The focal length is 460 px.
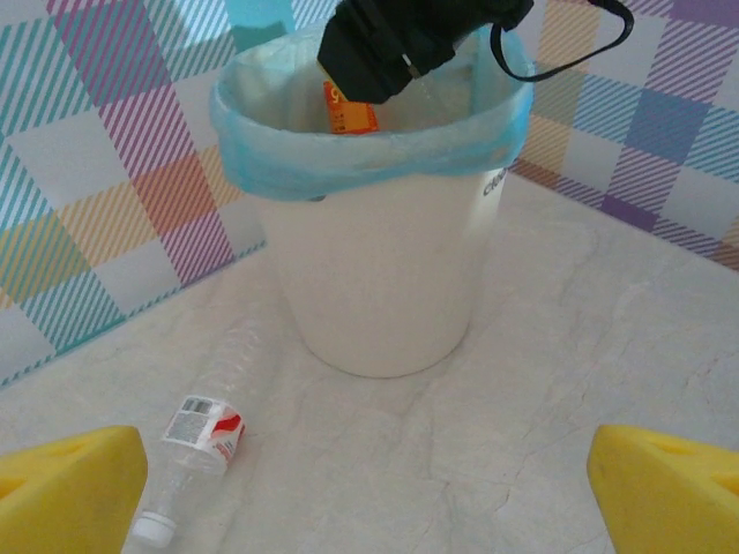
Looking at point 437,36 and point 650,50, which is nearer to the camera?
point 437,36

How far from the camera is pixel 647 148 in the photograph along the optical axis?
667 mm

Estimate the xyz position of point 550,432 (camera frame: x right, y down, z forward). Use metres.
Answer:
(0.186, 0.153, 0.447)

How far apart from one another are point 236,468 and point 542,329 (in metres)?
0.374

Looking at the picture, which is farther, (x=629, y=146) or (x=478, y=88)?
(x=629, y=146)

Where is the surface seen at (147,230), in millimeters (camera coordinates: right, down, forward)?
(-280, -63, 586)

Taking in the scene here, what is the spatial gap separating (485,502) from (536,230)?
0.411 meters

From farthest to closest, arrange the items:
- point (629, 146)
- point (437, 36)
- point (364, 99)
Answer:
1. point (629, 146)
2. point (364, 99)
3. point (437, 36)

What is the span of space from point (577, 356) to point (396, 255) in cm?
28.3

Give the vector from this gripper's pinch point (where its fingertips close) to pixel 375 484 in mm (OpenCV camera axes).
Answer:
(11, 158, 331)

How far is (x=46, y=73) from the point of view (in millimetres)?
438

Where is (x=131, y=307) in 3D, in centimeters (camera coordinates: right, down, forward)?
(-32.1, 4.0, 62.5)

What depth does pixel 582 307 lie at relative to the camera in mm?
560

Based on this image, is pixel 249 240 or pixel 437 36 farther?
pixel 249 240

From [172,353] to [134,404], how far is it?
7.3 centimetres

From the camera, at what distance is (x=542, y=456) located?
43.1 cm

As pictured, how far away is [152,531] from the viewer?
368 millimetres

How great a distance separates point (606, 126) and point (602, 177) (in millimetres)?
85

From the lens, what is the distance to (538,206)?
28.19 inches

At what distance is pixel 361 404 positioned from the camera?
0.486 m

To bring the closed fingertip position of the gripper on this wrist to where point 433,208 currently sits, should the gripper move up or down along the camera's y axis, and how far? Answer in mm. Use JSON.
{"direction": "up", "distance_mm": 86}

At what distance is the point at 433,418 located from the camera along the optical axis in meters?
0.468

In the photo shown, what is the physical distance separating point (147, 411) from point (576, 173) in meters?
0.744

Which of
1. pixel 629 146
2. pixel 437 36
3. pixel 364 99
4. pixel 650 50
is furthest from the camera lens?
pixel 629 146

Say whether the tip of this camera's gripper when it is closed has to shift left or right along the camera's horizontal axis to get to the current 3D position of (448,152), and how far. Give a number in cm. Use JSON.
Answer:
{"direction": "right", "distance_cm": 5.5}

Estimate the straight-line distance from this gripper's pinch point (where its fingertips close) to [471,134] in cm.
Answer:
25.2

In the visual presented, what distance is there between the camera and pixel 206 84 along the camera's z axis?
543mm
